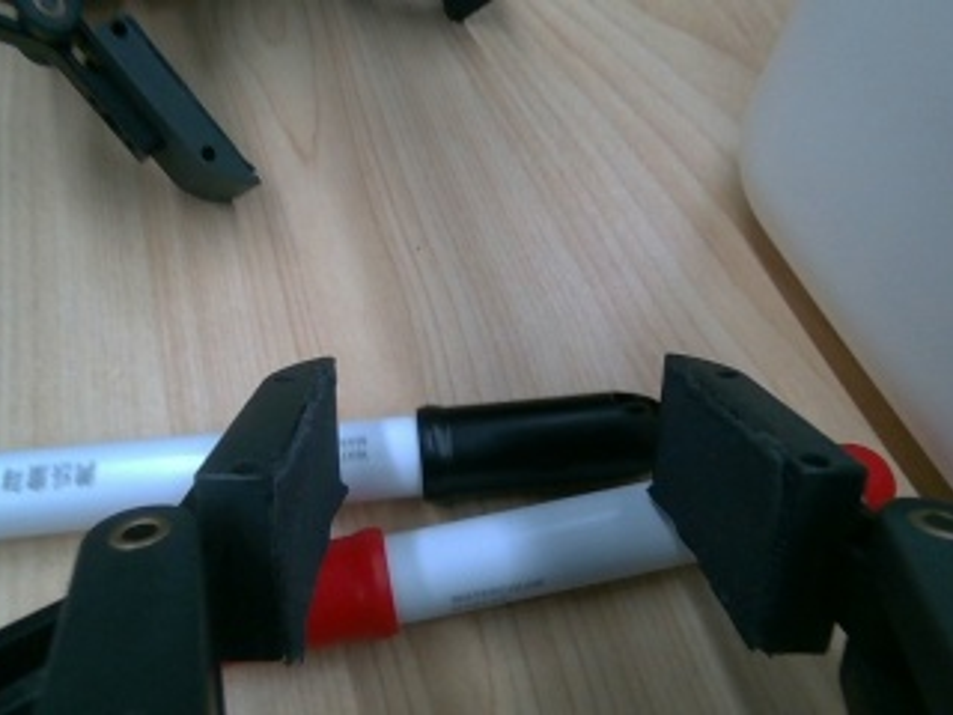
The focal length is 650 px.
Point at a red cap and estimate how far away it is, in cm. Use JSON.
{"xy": [352, 603], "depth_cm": 10.3}
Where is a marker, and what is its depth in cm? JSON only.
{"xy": [564, 442], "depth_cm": 11.6}
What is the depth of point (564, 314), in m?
0.143
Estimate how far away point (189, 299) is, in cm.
14.2
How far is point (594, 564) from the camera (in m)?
0.109
